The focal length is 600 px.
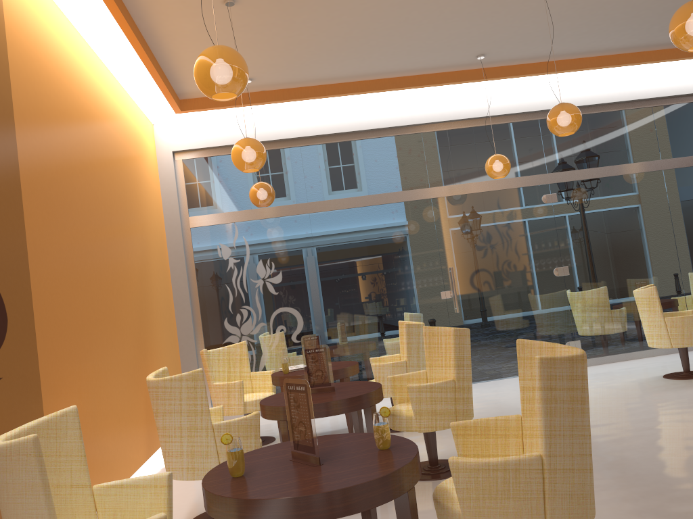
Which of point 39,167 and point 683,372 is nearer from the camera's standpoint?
point 39,167

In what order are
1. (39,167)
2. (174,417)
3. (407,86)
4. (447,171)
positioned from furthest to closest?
1. (447,171)
2. (407,86)
3. (39,167)
4. (174,417)

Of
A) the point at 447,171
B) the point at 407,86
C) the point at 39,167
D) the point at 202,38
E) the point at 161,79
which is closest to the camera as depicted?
the point at 39,167

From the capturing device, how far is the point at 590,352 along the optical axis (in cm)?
800

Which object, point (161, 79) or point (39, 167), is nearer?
point (39, 167)

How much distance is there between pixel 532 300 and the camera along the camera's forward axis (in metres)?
8.00

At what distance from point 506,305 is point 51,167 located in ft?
19.0

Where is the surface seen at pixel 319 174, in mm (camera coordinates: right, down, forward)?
(-352, -1128, 7908)

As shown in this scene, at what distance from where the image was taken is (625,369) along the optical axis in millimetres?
7400

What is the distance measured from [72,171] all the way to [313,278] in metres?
3.78

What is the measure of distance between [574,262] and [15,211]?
22.3ft

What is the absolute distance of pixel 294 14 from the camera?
5579mm

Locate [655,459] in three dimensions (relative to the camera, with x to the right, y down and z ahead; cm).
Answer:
(202, 131, 392)

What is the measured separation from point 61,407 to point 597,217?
6.97 metres

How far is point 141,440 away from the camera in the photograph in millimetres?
5404

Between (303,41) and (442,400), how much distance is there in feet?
13.1

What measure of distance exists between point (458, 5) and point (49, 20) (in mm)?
3645

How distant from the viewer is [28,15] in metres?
4.06

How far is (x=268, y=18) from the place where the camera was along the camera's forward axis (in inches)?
220

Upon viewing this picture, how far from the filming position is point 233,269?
773 centimetres

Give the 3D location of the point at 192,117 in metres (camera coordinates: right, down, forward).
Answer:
(-1.97, -1.81, 7.66)

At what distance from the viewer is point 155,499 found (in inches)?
99.8

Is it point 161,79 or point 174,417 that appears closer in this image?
point 174,417
